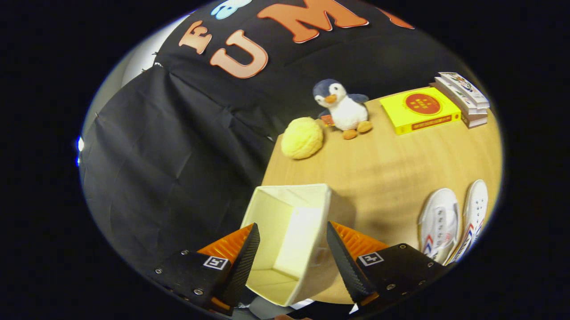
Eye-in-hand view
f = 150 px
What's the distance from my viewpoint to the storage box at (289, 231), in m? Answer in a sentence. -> The storage box at (289, 231) appears at a camera distance of 0.385 m.
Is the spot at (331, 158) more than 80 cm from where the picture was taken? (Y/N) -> N
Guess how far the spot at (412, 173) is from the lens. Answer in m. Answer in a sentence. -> The camera is separated from the spot at (412, 173) by 0.256 m.
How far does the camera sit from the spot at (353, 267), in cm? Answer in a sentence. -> From the lens, the spot at (353, 267) is about 6.3 cm away.
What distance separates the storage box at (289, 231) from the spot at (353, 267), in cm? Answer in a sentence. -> Taking depth into account, the storage box at (289, 231) and the spot at (353, 267) are 35.5 cm apart.
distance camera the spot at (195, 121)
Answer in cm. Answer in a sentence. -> From where the picture was taken, the spot at (195, 121) is about 77.9 cm away.
